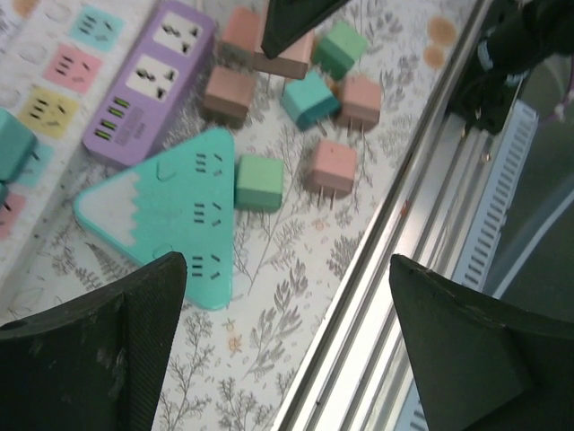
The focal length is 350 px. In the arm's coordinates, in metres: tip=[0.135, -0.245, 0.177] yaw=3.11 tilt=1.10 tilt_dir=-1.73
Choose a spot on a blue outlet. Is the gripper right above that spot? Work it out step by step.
Blue outlet: at (96, 27)
Spot straight below the gripper: (243, 277)
Gap right in the picture: about -0.132 m
Gap up in the picture: about 0.203 m
Picture right, in the arm's axes = (cos(yaw), sin(yaw)) = (cos(3.11), sin(3.11)) = (-1.000, 0.032)
Picture up, in the arm's axes = (-sin(yaw), cos(yaw)) = (-0.032, -1.000)
Move = gap right * picture right + gap up * picture up = -0.132 * (-1.000, 0.032) + 0.203 * (-0.032, -1.000) = (0.126, -0.207) m
Target = tip + move = (0.135, -0.245) + (0.126, -0.207) = (0.261, -0.452) m
Distance to move = sqrt(0.126^2 + (-0.207)^2) = 0.242 m
Lined up (within 0.02 m)? 0.242 >= 0.02, so no
